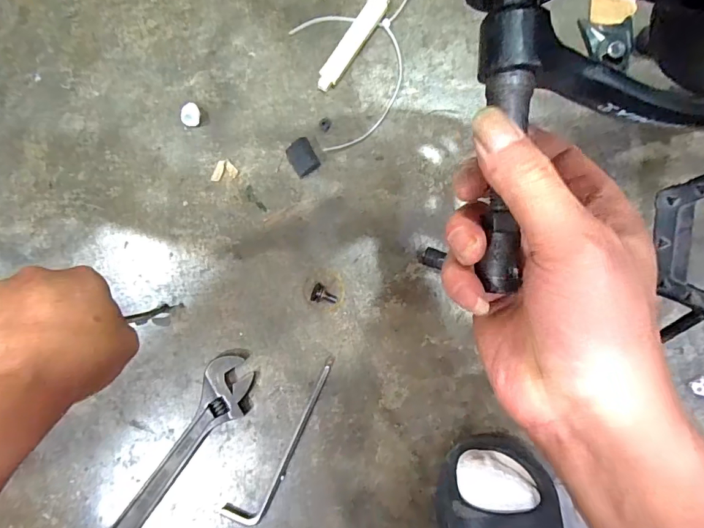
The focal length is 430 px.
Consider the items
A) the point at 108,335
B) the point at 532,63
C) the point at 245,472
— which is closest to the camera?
the point at 532,63

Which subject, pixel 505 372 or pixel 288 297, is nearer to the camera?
pixel 505 372

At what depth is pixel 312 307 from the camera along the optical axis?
1.531 feet

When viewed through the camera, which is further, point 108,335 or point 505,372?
point 108,335

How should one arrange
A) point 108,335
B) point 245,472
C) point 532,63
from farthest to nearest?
point 245,472 → point 108,335 → point 532,63

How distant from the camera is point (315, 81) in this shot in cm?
47.9

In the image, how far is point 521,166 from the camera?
0.162 m

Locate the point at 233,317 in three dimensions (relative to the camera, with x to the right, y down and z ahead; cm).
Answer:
(-13.2, 6.0, 47.4)

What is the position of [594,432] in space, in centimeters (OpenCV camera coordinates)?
(9.2, 6.4, 16.2)

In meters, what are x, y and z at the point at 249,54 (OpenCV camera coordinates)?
(-0.116, -0.237, 0.484)

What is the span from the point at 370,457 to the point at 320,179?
12.11 inches

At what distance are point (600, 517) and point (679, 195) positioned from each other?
196 mm

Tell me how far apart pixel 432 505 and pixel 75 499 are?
0.388 metres

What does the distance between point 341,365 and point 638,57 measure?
0.456 meters

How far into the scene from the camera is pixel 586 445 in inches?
6.56

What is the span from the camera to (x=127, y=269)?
486mm

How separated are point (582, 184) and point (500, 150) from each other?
2.09 inches

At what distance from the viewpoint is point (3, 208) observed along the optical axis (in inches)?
19.48

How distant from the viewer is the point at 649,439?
15.5cm

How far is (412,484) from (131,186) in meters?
0.453

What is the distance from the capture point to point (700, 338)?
0.456 m

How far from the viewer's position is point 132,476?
46.7cm
